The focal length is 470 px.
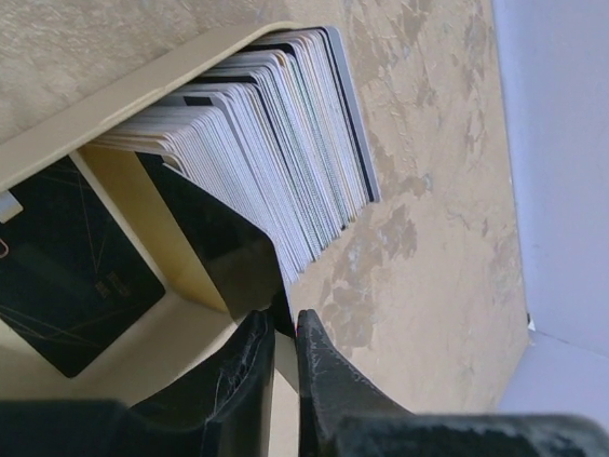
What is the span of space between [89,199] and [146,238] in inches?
1.10

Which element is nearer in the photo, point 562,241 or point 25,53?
point 25,53

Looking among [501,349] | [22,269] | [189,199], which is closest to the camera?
[189,199]

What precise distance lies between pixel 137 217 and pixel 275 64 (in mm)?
82

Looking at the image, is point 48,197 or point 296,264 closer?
point 48,197

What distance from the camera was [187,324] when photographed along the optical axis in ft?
0.672

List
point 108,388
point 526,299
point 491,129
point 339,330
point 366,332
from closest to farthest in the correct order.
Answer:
point 108,388, point 339,330, point 366,332, point 491,129, point 526,299

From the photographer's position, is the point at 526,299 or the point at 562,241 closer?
the point at 562,241

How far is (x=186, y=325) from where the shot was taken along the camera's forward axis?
0.205 metres

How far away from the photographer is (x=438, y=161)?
0.389m

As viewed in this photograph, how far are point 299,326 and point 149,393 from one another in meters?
0.094

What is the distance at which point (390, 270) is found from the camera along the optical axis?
376mm

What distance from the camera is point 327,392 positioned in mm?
80

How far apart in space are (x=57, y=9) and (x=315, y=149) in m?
0.103

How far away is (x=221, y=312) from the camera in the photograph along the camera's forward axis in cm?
20.3

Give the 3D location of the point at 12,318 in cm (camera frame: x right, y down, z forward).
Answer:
(-10.8, 3.3, 17.0)

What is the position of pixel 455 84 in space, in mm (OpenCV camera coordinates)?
(122, -116, 377)

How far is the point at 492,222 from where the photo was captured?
52.0cm

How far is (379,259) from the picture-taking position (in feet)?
1.182

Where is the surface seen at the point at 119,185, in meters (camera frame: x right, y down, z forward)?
(-0.071, -0.016, 0.178)

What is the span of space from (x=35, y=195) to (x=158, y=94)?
6.0 centimetres

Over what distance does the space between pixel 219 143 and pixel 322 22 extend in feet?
0.462

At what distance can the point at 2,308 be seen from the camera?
0.547 feet
